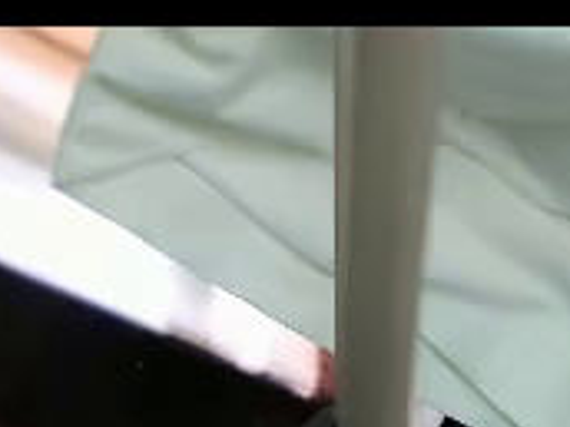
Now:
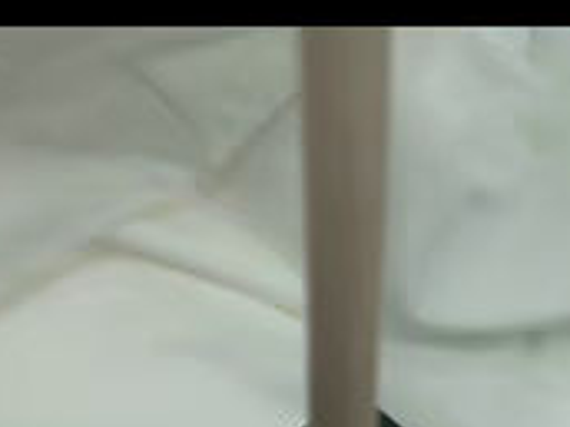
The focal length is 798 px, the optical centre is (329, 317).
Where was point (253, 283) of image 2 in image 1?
[485, 166]
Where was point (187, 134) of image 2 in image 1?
[463, 57]
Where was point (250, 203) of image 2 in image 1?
[493, 111]
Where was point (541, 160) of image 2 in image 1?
out of view
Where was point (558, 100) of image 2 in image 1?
out of view
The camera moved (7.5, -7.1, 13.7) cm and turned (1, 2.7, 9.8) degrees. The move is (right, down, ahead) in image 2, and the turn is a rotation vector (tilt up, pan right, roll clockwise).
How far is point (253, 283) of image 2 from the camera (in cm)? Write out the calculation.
Match in image 1: (485, 166)
Lens distortion: small
Corrected for the turn = (485, 166) rotated by (-1, -2.7, -9.8) degrees = (420, 160)
Parallax in x = 420 - 253 = 167 px
Pixels from centre = 420 - 329 = 91 px
Depth = (focal length × move right - pixels from centre × move ahead) / parallax = (798 × 7.5 - 91 × 13.7) / 167 = (5985 - 1246.7) / 167 = 4738.3 / 167 = 28.4 cm
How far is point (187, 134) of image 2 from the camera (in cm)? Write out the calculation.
Match in image 1: (463, 57)
Lens distortion: small
Corrected for the turn = (463, 57) rotated by (-1, -2.7, -9.8) degrees = (380, 58)
Parallax in x = 380 - 187 = 193 px
Pixels from centre = 380 - 329 = 51 px
Depth = (focal length × move right - pixels from centre × move ahead) / parallax = (798 × 7.5 - 51 × 13.7) / 193 = (5985 - 698.7) / 193 = 5286.3 / 193 = 27.4 cm
